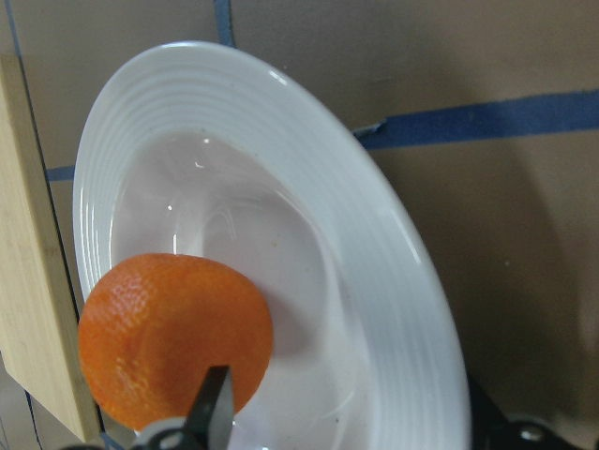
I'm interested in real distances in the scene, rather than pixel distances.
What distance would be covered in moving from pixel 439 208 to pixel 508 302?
34 mm

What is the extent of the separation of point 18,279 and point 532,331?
43.7cm

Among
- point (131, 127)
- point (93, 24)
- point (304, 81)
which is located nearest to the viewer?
point (304, 81)

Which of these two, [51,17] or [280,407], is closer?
[280,407]

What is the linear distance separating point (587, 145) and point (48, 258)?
372mm

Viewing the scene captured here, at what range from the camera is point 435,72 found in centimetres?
12.7

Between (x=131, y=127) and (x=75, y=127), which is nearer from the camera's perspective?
(x=131, y=127)

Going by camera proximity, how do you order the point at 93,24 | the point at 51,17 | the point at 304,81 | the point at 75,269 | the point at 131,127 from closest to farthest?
the point at 304,81 < the point at 131,127 < the point at 93,24 < the point at 51,17 < the point at 75,269

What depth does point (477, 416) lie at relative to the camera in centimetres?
11.5

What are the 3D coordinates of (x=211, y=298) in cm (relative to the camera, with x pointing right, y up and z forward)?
(-3.2, -2.7, 16.0)

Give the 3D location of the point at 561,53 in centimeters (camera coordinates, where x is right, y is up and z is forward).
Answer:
(6.4, 4.2, 10.6)

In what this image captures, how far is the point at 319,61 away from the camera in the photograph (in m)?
0.152

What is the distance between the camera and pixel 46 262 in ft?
1.159

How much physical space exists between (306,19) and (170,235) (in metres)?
0.120

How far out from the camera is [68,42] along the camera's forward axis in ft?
0.884

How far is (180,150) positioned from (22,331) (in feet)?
1.245

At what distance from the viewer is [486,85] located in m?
0.118

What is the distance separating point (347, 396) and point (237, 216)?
8.3 cm

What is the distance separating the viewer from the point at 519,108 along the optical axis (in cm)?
11.4

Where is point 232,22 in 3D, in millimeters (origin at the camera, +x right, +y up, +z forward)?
(-27, 82, 175)

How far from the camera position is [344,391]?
0.166 meters

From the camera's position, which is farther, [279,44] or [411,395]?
[279,44]

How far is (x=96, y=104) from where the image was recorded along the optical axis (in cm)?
19.1
